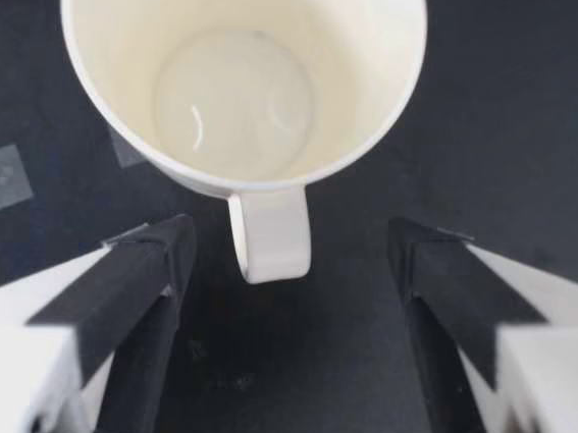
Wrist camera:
Report the point-to-point distance between the handle located at (270, 236) and the spot at (362, 78). No need to be exact.
=> Approx. 51 millimetres.
Which is the more distant of the handle located at (270, 236) and the spot at (346, 407)?
=> The spot at (346, 407).
From the camera, how far is the spot at (72, 87)? No need to be exact.
=> Approx. 211 millimetres.
Distance of the spot at (50, 292) relative to the spot at (346, 407)? No need to be exact.
=> Approx. 151 millimetres.
The spot at (317, 96): how much farther than the spot at (50, 292)? No need to be exact.
=> Approx. 130 millimetres.
